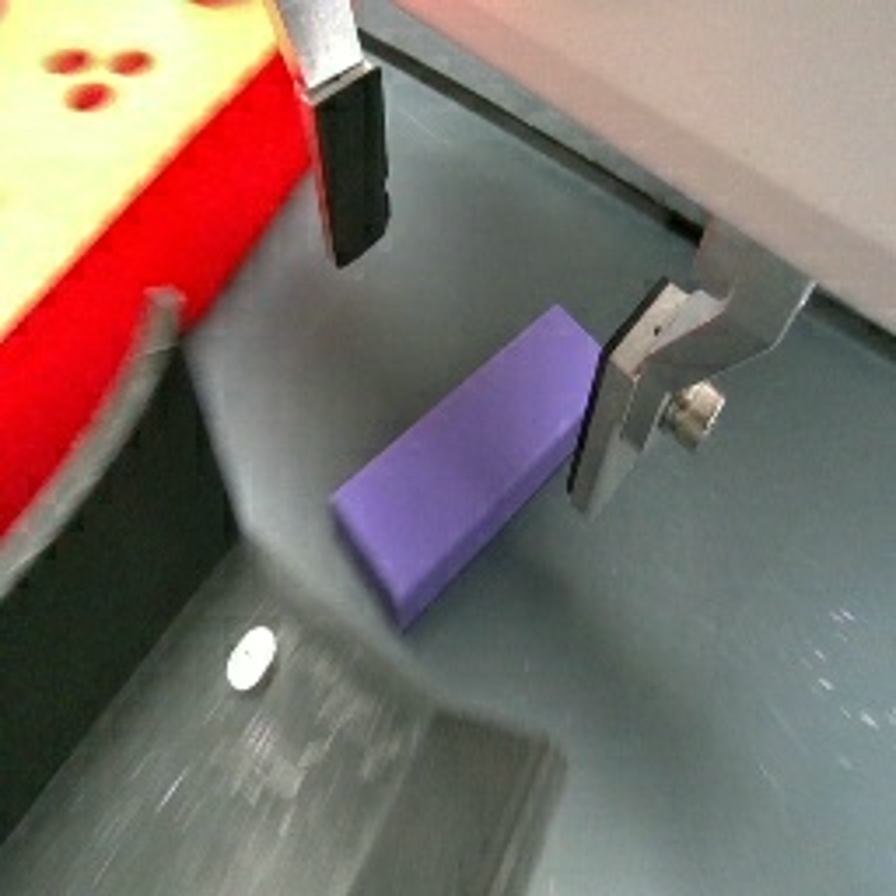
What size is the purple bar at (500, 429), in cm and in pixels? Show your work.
Physical span ≈ 9.9 cm
Edge pixels: (368, 562), (591, 339)
Apparent span = √((591 - 368)² + (562 - 339)²) = 315 px
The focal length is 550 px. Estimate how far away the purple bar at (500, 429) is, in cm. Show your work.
Depth = focal length · physical span / apparent span = 550 · 9.9 / 315 = 17.3 cm
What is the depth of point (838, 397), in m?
0.219
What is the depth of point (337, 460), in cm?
18.6
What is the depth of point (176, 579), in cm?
14.4
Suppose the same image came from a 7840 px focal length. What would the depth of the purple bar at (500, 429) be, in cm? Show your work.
Depth = focal length · physical span / apparent span = 7840 · 9.9 / 315 = 246.4 cm
